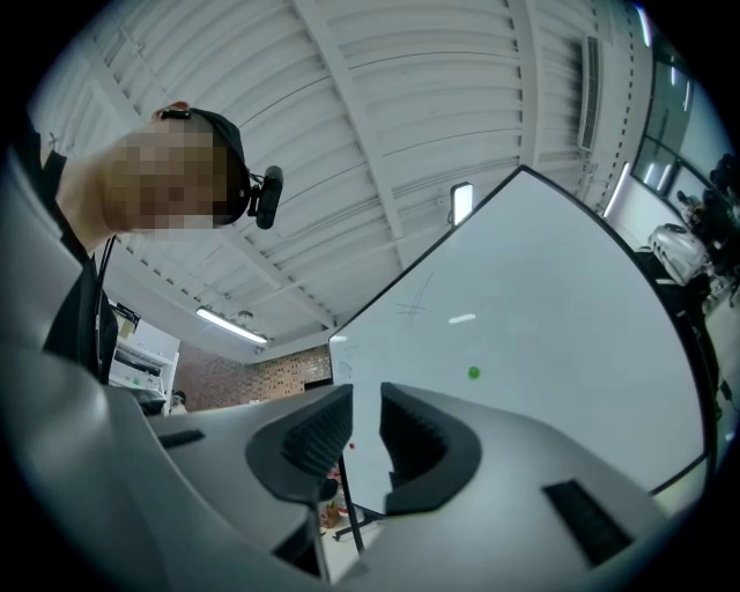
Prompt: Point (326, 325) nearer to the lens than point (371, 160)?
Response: No.

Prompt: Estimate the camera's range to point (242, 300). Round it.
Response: Approx. 8 feet.

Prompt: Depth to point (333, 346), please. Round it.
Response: Approx. 3 feet.

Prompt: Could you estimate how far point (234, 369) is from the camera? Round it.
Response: Approx. 12 feet.

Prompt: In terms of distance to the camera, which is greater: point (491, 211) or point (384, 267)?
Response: Point (384, 267).

